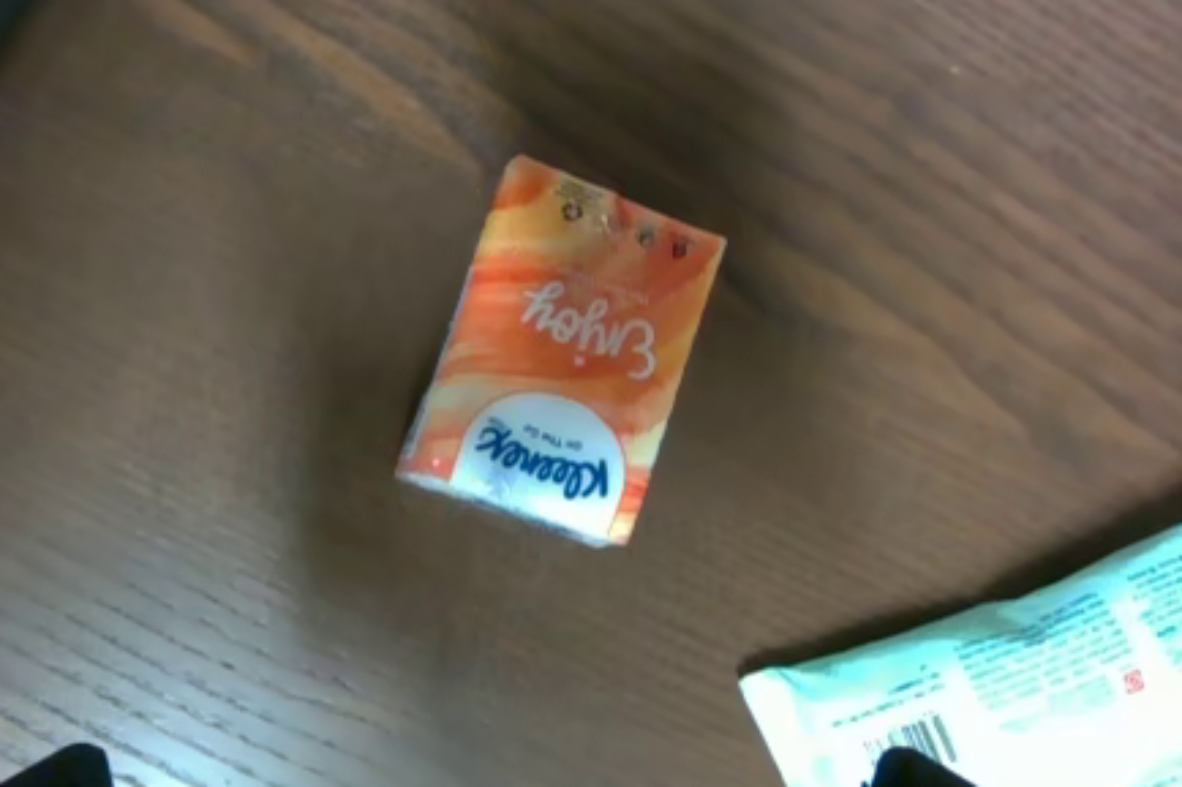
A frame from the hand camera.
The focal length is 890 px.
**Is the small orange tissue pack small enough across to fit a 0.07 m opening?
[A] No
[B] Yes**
B

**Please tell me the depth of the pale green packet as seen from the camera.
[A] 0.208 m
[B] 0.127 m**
A

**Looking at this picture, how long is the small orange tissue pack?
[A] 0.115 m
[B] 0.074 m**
B

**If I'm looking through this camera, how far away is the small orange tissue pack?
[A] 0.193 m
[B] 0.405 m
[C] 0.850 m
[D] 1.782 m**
A

